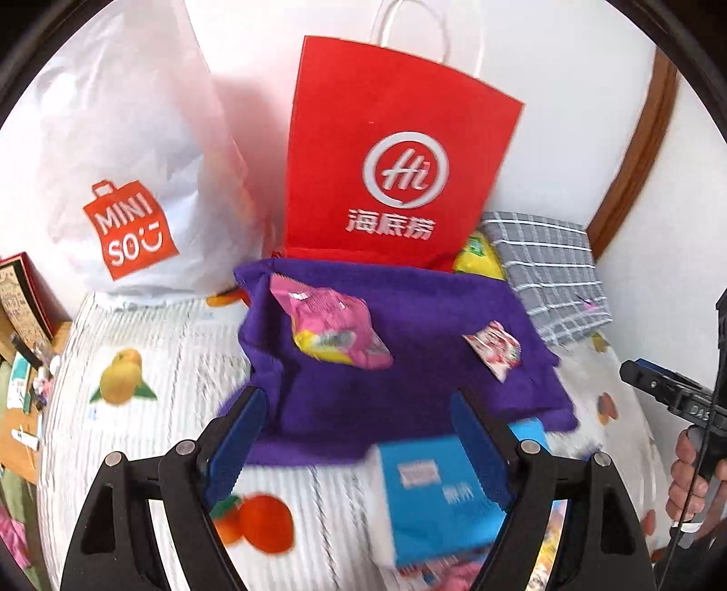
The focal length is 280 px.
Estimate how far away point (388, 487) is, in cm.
14.7
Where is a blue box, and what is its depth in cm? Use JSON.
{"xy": [435, 495], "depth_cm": 14.5}
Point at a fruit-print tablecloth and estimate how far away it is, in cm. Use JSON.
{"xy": [150, 354], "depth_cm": 22.2}
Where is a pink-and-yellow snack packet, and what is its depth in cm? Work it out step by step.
Location: (333, 325)
Opposite edges: (320, 361), (339, 292)
Apparent size = sqrt((339 - 320)^2 + (361 - 292)^2) = 72 px
Real size ≈ 5.9 cm
Distance = focal length * real size / apparent size = 280 * 5.9 / 72 = 22.9 cm
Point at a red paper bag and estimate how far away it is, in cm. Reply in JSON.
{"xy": [395, 173], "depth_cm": 24.0}
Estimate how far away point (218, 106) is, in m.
0.177
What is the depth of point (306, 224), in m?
0.274
